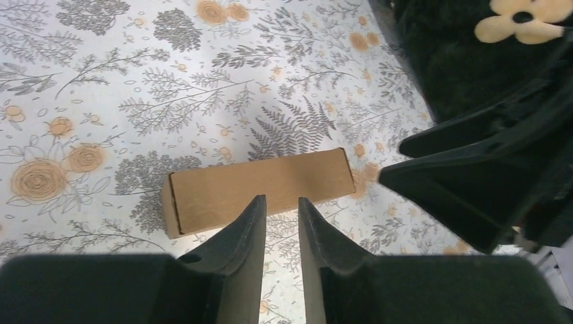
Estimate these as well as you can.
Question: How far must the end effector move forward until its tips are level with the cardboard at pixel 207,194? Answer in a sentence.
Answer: Along the tool axis, the cardboard at pixel 207,194 sits beyond the tool tip by 5.3 cm.

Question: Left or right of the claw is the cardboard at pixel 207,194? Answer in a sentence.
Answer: Relative to my fingers, the cardboard at pixel 207,194 is on my left.

